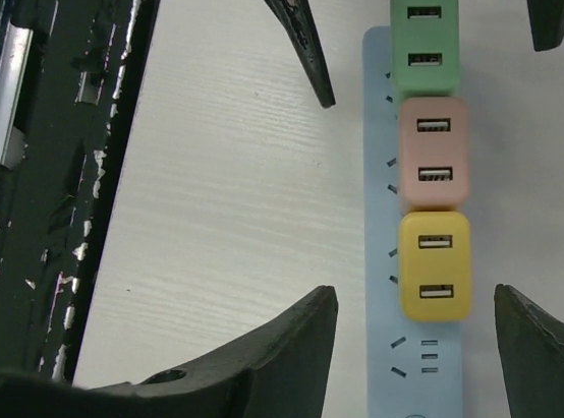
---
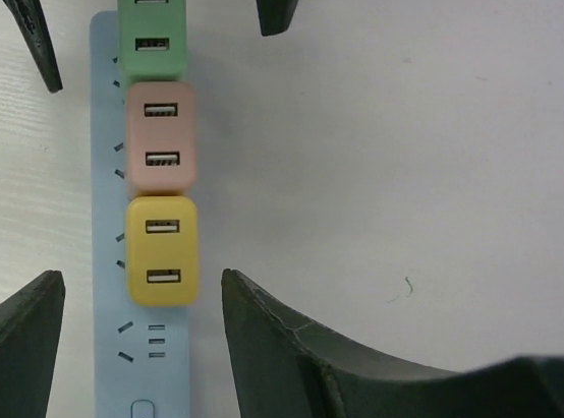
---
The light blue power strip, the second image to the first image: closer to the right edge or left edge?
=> Right edge.
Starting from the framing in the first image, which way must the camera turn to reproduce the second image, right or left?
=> Right.
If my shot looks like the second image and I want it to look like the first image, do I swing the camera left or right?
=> Left.
